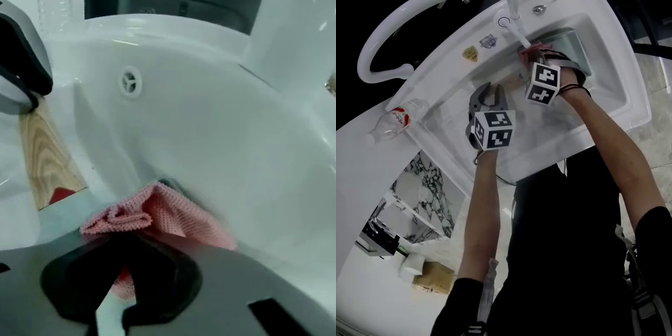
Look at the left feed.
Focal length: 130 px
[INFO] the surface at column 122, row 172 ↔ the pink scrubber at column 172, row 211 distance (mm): 75
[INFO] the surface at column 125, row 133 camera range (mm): 127
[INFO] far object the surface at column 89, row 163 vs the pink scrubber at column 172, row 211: surface at column 89, row 163
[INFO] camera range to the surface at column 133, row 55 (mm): 78
